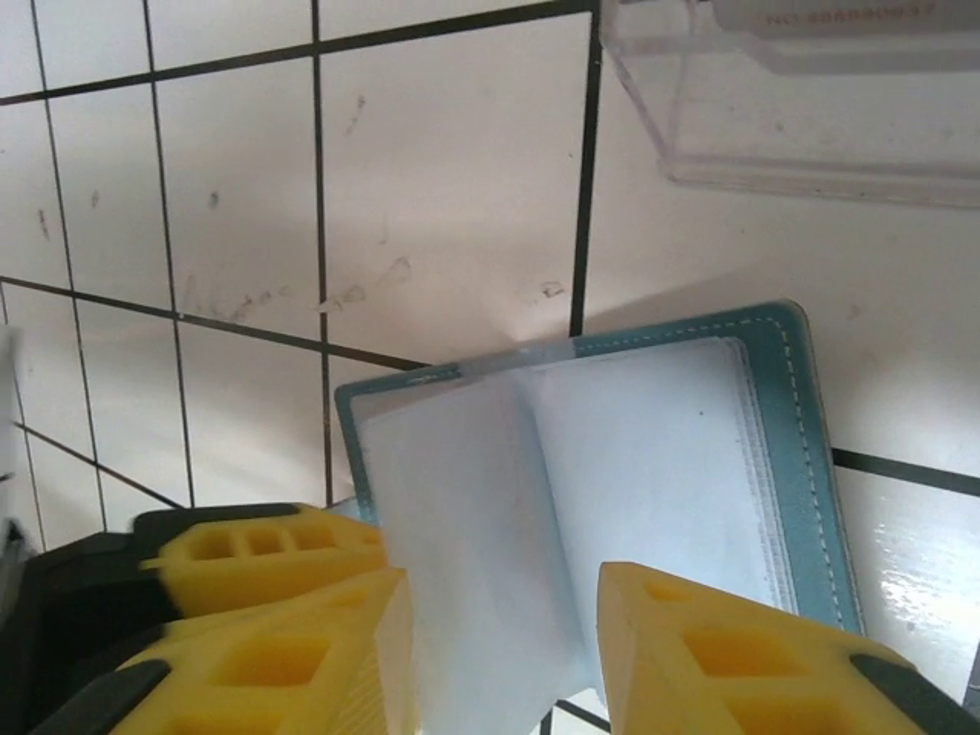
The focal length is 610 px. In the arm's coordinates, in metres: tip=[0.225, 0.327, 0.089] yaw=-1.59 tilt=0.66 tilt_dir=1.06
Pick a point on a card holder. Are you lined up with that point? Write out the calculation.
Card holder: at (689, 460)
Going straight down, the gripper lands at: (652, 477)
Error right in the picture ≈ 0.010 m
Error up in the picture ≈ 0.007 m
Picture right, in the arm's axes = (cos(yaw), sin(yaw)) = (cos(-1.59), sin(-1.59)) = (-0.019, -1.000)
Picture up, in the arm's axes = (-sin(yaw), cos(yaw)) = (1.000, -0.019)
Move = error right × picture right + error up × picture up = 0.010 × (-0.019, -1.000) + 0.007 × (1.000, -0.019) = (0.007, -0.010) m
Goal = tip + move = (0.225, 0.327) + (0.007, -0.010) = (0.232, 0.317) m
Length of the move = √(0.007² + (-0.010)²) = 0.012 m
Lined up (within 0.02 m)? 0.012 < 0.02, so yes
